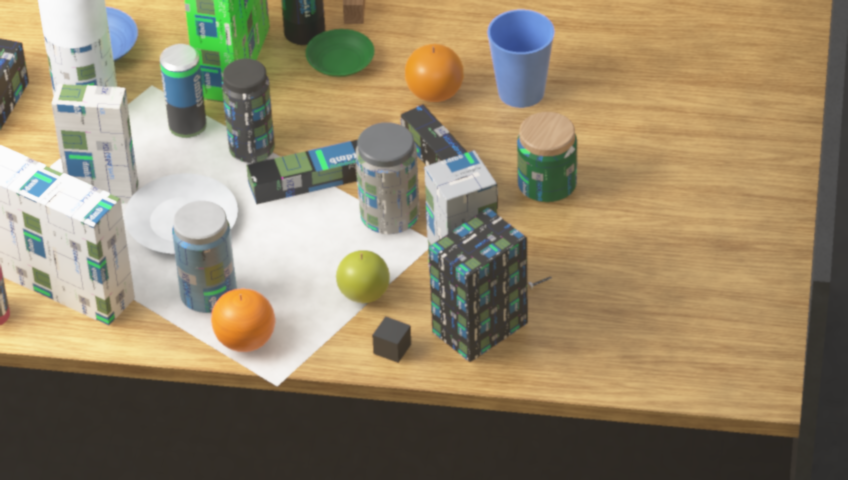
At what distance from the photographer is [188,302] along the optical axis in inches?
151.40

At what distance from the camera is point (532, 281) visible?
12.726 feet

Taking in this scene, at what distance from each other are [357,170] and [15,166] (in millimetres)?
446

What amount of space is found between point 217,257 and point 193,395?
44.08 inches

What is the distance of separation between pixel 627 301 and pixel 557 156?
22.0 cm

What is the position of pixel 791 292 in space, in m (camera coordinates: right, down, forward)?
(0.476, 0.068, 3.851)

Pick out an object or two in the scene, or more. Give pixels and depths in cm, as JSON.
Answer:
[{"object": "plate", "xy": [165, 202], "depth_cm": 399.5}, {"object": "bowl", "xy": [340, 52], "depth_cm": 419.7}]

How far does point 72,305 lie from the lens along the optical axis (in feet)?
12.667

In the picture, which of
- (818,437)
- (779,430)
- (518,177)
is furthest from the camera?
(818,437)

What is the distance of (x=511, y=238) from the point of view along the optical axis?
146.14 inches

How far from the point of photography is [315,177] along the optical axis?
3988mm

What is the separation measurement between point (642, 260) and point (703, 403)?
0.259 metres

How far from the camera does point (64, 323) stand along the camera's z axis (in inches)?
151.62

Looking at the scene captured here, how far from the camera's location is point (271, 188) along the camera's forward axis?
3.978 metres

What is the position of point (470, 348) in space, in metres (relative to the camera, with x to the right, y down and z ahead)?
(0.059, 0.137, 3.763)

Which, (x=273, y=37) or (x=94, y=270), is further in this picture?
(x=273, y=37)

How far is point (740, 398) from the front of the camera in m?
3.726

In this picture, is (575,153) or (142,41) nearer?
(575,153)
